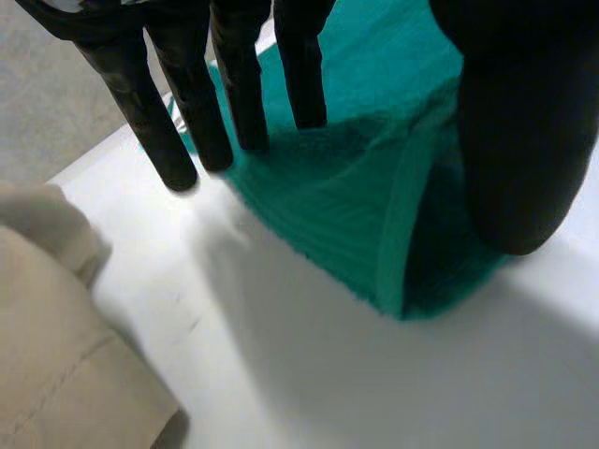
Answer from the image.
In camera coordinates, point (483, 283) has a depth of 102 mm.
In camera coordinates, point (496, 401) has a depth of 82 mm.
In camera coordinates, point (556, 354) has a depth of 83 mm.
In camera coordinates, point (21, 132) has a depth of 574 mm.
In camera coordinates, point (453, 427) has a depth of 82 mm.
In camera coordinates, point (45, 315) has a depth of 116 mm.
In camera coordinates, point (554, 353) has a depth of 84 mm.
Measured in 3D, the distance from point (453, 427) to point (556, 354) is 29 mm.
